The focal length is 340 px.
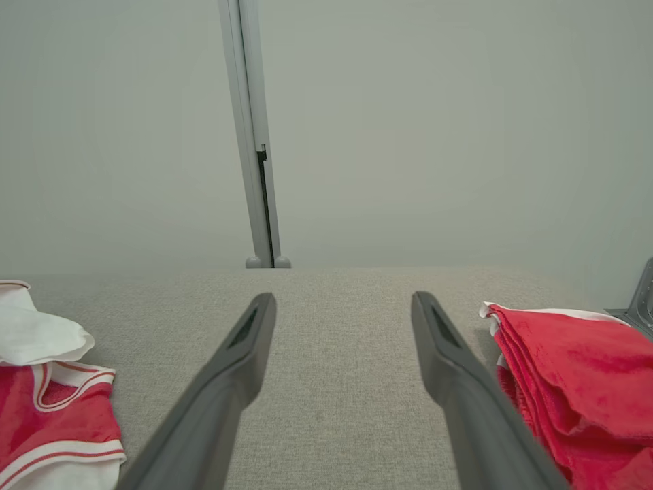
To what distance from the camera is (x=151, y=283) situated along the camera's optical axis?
449 millimetres

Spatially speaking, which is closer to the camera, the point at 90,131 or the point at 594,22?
the point at 594,22

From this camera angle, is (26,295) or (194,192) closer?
(26,295)

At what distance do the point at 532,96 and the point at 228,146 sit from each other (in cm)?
63.5

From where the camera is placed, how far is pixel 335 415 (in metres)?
0.237

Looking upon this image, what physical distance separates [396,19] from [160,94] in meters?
0.486

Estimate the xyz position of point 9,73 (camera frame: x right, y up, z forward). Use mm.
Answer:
(-650, 354, 706)

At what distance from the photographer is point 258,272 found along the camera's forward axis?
47.9 cm

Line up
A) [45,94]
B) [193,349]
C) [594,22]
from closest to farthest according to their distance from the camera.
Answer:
[193,349] → [594,22] → [45,94]

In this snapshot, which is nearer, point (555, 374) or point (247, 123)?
point (555, 374)

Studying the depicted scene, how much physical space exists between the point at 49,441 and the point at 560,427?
1.006 feet

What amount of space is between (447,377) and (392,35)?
0.726 meters

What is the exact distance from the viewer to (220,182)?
0.778 m

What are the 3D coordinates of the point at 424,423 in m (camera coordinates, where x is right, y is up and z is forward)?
(0.070, -0.129, 0.229)

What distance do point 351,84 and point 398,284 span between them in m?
0.453

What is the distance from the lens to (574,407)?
0.181 metres

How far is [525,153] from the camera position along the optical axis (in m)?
0.724

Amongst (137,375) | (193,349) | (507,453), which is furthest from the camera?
(193,349)

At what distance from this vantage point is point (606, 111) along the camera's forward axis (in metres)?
0.683

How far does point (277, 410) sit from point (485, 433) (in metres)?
0.212

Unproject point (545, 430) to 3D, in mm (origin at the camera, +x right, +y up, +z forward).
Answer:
(135, -114, 191)

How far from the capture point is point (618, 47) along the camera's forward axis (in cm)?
63.9

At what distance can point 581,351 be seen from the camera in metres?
0.233
